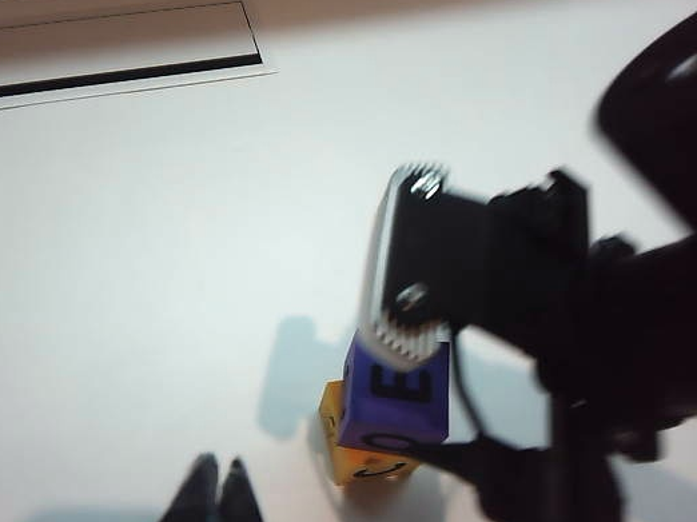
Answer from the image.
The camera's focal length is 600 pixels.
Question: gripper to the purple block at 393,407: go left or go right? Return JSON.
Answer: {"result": "right"}

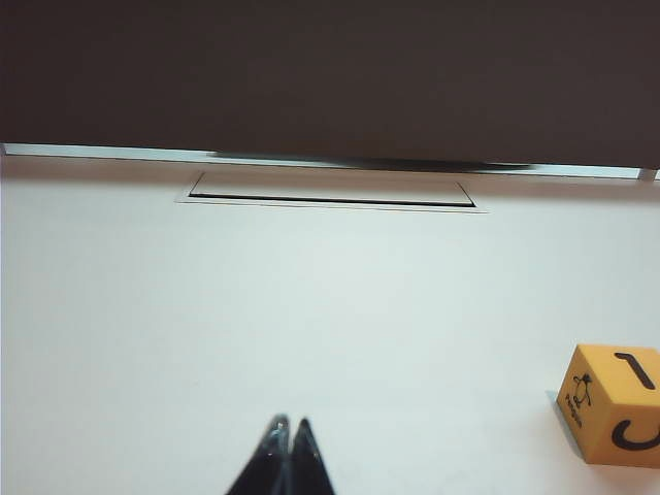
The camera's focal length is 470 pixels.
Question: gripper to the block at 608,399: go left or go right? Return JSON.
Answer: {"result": "right"}

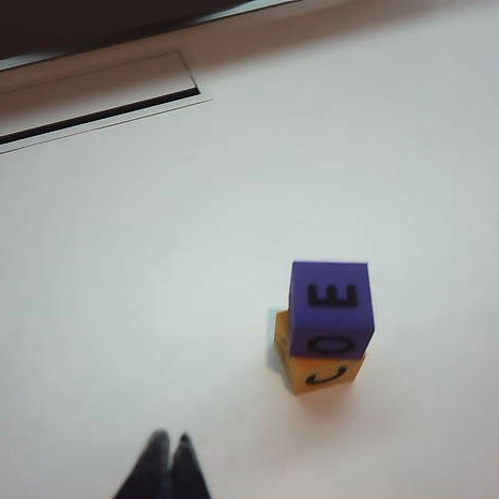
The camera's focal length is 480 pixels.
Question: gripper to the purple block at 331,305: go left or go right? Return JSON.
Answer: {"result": "right"}

